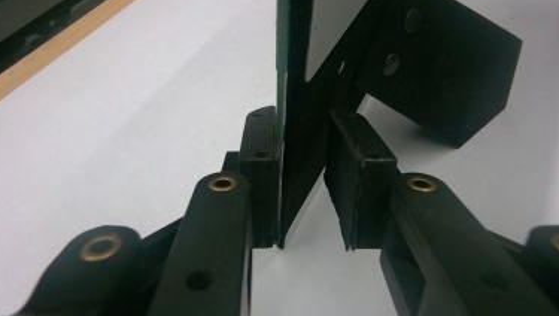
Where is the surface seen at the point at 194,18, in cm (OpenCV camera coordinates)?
(-8.9, -14.5, 33.3)

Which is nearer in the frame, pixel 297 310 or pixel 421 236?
pixel 421 236

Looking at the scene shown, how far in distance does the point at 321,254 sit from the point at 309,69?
0.113 metres

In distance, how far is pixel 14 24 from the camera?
1.507 meters

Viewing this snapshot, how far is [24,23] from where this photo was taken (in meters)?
1.548

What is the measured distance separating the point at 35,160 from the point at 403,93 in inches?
10.58

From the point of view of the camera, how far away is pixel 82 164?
23.8 centimetres

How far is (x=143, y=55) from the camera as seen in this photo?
30.8 centimetres

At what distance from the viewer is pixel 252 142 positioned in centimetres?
9.1

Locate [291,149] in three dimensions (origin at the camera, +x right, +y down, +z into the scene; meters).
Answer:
(0.004, -0.002, 0.095)

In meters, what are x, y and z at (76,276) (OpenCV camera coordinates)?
(-0.033, 0.019, 0.053)

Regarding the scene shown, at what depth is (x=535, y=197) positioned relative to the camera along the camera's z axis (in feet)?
0.545

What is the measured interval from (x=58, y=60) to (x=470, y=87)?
372 millimetres

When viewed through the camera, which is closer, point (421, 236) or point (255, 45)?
point (421, 236)

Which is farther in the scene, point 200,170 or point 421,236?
point 200,170

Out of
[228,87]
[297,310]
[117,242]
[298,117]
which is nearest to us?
[117,242]

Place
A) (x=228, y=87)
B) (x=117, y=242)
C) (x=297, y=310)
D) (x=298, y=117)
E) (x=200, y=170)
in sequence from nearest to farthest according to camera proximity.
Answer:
(x=117, y=242), (x=298, y=117), (x=297, y=310), (x=200, y=170), (x=228, y=87)

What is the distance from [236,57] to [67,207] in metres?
0.173

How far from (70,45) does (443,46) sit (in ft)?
1.305

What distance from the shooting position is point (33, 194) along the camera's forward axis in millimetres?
229

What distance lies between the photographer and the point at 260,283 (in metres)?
0.166

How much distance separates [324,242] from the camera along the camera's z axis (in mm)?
173

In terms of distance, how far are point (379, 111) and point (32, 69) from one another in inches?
15.02
